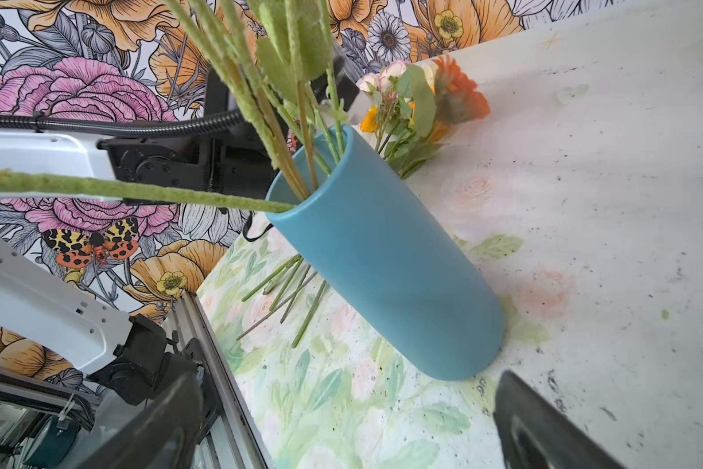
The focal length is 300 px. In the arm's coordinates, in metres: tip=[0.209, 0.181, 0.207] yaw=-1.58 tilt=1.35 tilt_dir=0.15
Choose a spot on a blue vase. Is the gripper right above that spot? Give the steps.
Blue vase: at (390, 250)
Where the gripper would land: below the image
Offset right in the image ~ 0.005 m
Offset up in the image ~ 0.080 m
Image right, in the arm's axes = (cos(yaw), sin(yaw)) = (cos(-1.58), sin(-1.58)) = (-0.009, -1.000)
Image up, in the arm's axes = (-sin(yaw), cos(yaw)) = (1.000, -0.009)
Move = offset right * image right + offset up * image up = 0.005 * (-0.009, -1.000) + 0.080 * (1.000, -0.009) = (0.080, -0.006) m
Goal = tip + move = (0.209, 0.181) + (0.080, -0.006) = (0.289, 0.175) m
Length of the move = sqrt(0.080**2 + (-0.006)**2) = 0.080 m
Lined up (within 0.02 m)? 0.080 >= 0.02, so no
